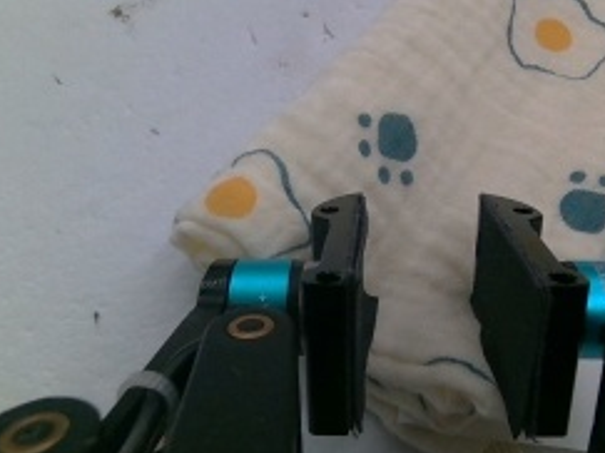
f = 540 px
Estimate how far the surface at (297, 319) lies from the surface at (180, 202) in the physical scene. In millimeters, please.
~63 mm.

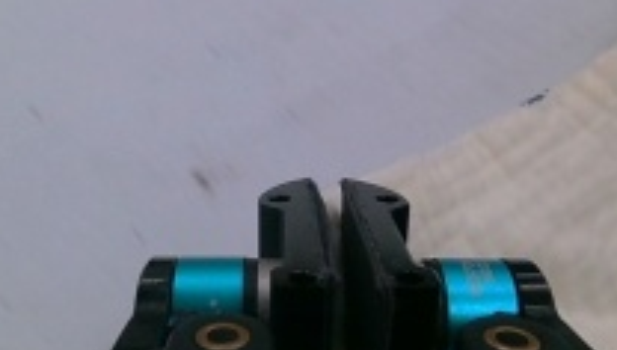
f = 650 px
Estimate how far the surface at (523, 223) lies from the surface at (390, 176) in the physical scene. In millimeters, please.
~43 mm.

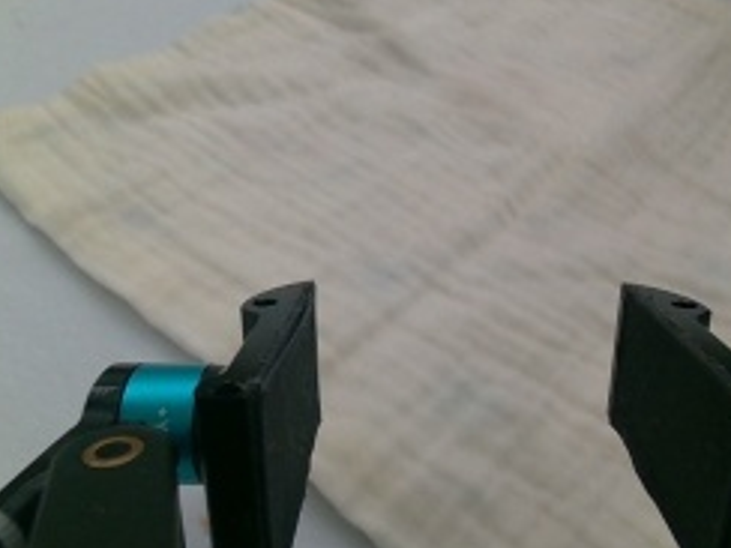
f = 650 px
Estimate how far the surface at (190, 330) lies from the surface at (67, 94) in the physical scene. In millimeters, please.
~126 mm.

